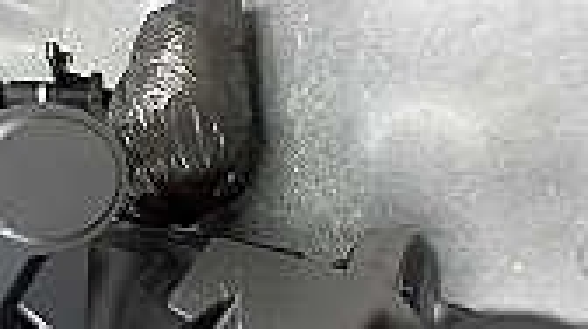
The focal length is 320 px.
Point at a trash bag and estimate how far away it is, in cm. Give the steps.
Location: (180, 117)
Edges: (109, 118), (245, 108)
Size in pixels = sqrt((245 - 109)^2 + (118 - 108)^2) = 136 px
True size ≈ 17.9 cm
Depth = focal length * true size / size in pixels = 320 * 17.9 / 136 = 42.1 cm
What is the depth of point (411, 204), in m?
0.394
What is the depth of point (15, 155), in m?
0.223
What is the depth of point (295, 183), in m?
0.490
